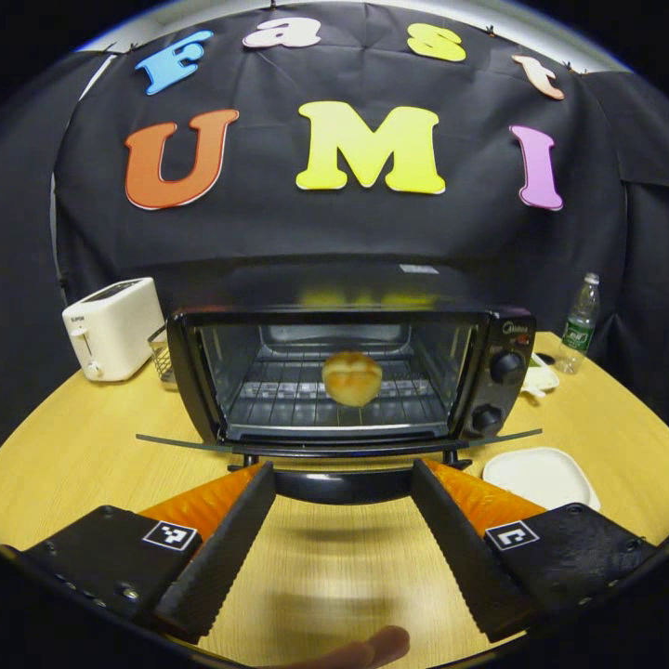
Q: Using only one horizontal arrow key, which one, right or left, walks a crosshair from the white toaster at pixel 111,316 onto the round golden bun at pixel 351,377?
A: right
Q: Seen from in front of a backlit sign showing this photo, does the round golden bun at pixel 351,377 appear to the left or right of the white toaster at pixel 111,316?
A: right
